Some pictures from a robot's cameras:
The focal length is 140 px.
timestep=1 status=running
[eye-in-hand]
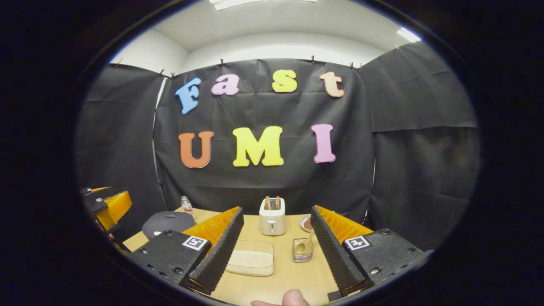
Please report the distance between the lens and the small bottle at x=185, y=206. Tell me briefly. 24.5 in.
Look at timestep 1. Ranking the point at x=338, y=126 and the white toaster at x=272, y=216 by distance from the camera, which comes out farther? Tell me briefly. The point at x=338, y=126 is deeper.
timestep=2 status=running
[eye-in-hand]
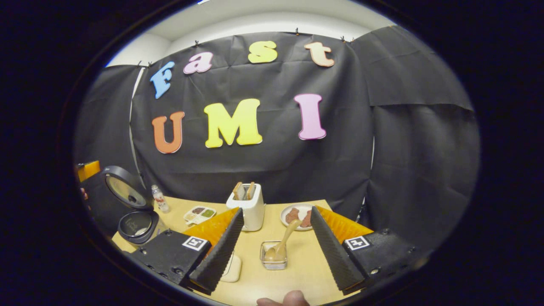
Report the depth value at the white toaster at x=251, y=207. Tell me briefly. Depth: 18.0 in.
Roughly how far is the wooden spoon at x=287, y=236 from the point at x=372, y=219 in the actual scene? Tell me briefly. I'd say 31.3 in.
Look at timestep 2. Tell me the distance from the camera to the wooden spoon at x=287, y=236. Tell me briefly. 12.6 in or so.
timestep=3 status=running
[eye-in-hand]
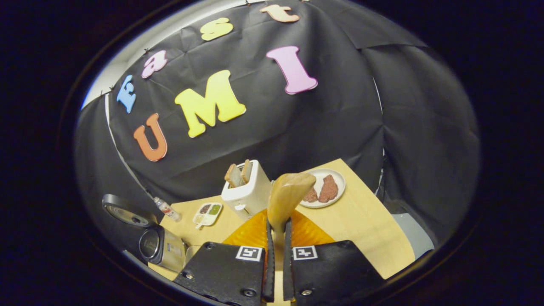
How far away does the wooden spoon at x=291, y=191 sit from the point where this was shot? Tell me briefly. The camera is 3.7 in from the wooden spoon at x=291, y=191.
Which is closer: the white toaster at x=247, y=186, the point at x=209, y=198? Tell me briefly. The white toaster at x=247, y=186 is nearer.
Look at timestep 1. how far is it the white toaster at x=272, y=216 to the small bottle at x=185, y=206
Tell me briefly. 20.1 in or so.
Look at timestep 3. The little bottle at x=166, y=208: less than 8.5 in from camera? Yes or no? no
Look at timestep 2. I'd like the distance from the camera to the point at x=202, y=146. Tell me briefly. That's 30.0 in.
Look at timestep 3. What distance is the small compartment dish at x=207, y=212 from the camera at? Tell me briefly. I'd say 20.9 in.
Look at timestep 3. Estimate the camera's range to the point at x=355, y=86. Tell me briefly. 21.2 in or so.
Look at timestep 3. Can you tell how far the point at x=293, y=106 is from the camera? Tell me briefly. I'd say 23.4 in.
